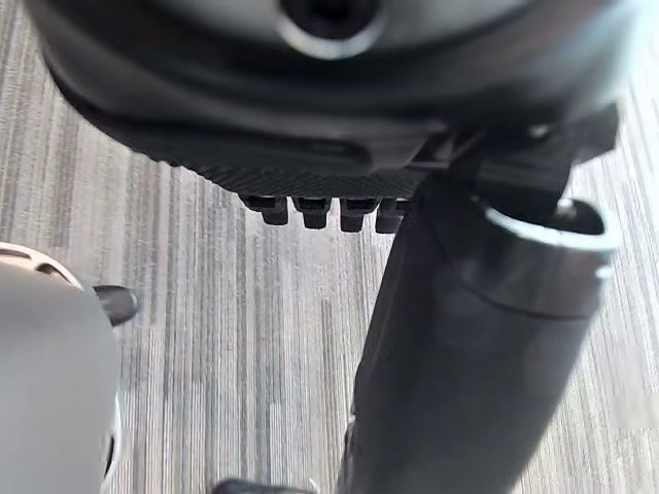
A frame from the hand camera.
**Which of point (219, 174) and point (580, 401) is at the greater distance from the camera?**
point (580, 401)

**How far does the camera sit from point (318, 271)? [mm]**
597

**Camera distance of point (642, 256)? [mm]**
893

**Please report the distance between the lens and point (215, 325). [mm]**
532

**Work out how far point (145, 438) is from the camera's viewpoint. [mm]**
481

**Estimate depth: point (205, 294). [mm]**
533

**Kindly provide the distance between point (219, 174) and point (205, 294). [mm]**
509

